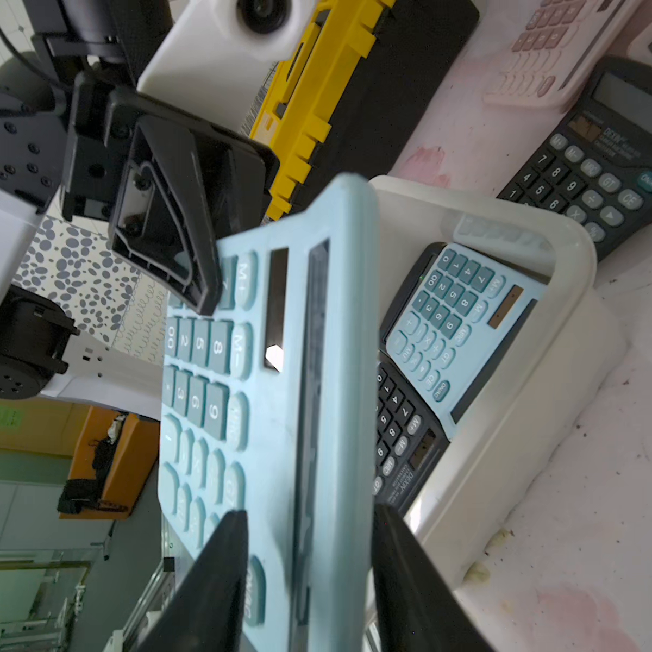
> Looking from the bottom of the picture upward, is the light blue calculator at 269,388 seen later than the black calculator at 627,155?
no
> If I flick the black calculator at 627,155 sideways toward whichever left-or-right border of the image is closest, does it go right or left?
right
